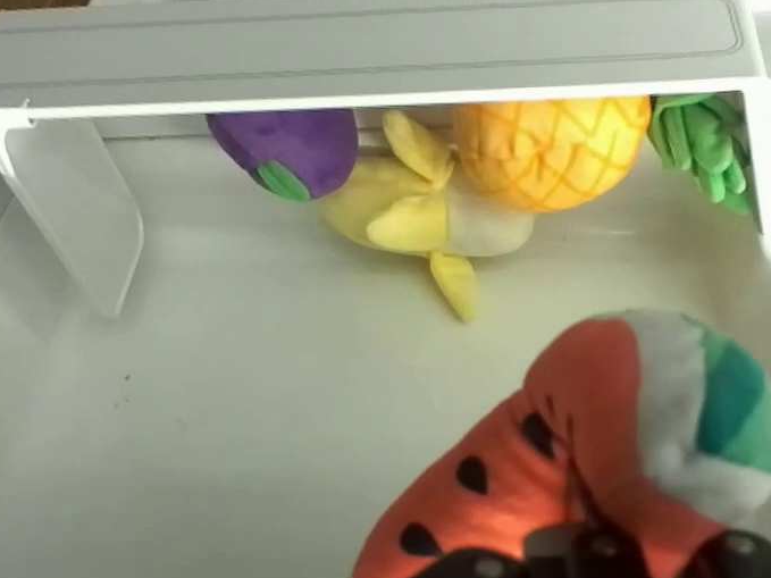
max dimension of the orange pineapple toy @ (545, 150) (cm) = 9
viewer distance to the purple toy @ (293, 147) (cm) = 42
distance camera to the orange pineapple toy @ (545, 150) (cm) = 39
